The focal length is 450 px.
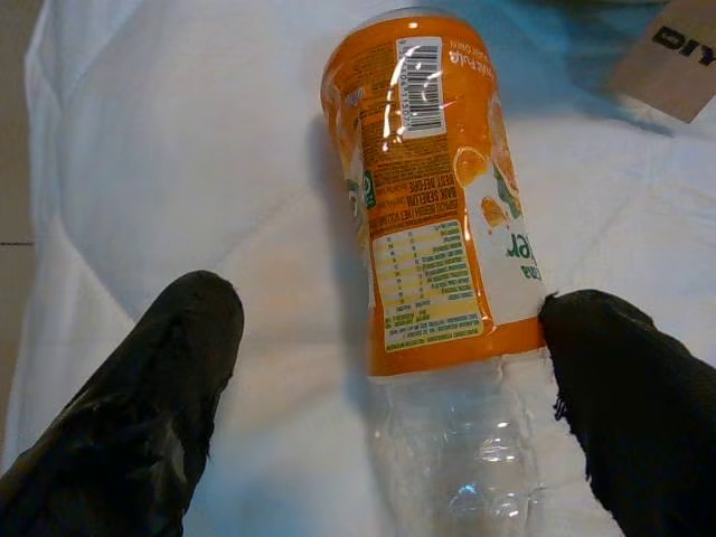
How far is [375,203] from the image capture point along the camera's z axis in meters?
0.120

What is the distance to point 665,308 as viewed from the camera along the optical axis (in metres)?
0.181

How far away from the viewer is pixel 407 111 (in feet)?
0.391

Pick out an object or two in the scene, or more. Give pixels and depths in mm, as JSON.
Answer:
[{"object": "orange label", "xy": [431, 201], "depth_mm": 114}]

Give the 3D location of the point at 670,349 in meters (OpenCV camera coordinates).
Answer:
(0.049, 0.013, 0.071)

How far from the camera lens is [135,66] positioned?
16.9 cm

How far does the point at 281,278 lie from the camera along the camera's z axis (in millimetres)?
145

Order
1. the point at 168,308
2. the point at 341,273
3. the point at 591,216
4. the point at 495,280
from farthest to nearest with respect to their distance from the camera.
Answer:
the point at 591,216 > the point at 341,273 > the point at 495,280 > the point at 168,308

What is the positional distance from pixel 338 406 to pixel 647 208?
0.165m

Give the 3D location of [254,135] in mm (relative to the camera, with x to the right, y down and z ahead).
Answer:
(-37, -47, 160)

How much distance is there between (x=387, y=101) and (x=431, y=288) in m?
0.052

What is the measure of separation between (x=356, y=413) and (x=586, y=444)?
68 millimetres

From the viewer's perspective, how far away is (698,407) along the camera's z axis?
6.1 cm

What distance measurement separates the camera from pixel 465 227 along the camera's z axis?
0.111 m

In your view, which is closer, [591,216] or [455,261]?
[455,261]

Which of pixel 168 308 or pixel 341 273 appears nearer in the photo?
pixel 168 308

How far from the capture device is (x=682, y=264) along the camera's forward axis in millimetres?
194

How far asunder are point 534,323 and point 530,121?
0.405 feet
